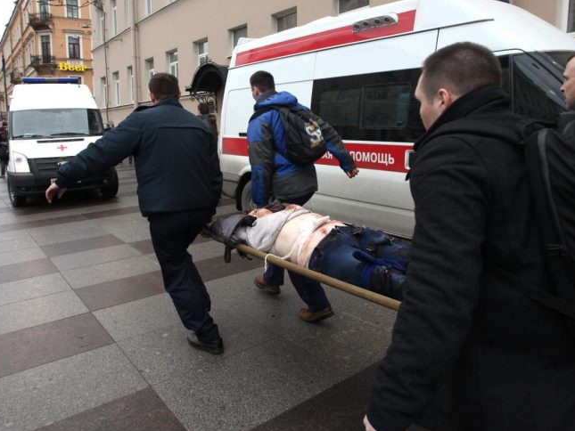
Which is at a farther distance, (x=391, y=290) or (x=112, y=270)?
(x=112, y=270)

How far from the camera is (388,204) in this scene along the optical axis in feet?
17.1

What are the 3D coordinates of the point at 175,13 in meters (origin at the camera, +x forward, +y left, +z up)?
(17.13, 4.03, 7.23)

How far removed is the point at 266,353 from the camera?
3.42 m

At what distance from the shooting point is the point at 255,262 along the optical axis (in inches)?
219

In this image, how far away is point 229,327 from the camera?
3.87 meters

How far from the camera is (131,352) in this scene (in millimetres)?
3478

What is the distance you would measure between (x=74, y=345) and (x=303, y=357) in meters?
1.70

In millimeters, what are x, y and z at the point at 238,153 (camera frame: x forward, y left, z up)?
(7370, 750, 947)

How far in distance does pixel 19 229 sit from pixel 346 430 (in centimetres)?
706

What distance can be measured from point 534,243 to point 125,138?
2.57m

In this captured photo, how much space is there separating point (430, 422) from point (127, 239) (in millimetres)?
6089

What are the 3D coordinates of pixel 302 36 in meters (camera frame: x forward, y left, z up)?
(6.23, -0.19, 2.33)

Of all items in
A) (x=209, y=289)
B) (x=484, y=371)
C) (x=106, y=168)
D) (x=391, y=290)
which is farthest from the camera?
(x=209, y=289)

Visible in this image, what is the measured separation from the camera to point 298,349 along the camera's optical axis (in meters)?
3.48

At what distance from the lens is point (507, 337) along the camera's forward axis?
1.29 meters

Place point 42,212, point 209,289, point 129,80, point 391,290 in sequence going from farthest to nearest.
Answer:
point 129,80 → point 42,212 → point 209,289 → point 391,290

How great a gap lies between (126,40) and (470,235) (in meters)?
23.3

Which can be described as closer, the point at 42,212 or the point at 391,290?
the point at 391,290

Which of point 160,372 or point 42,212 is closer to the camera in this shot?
point 160,372

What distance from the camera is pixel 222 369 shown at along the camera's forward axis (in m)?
3.22

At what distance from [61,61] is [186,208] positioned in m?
48.5

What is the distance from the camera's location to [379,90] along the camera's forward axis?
5.24 m
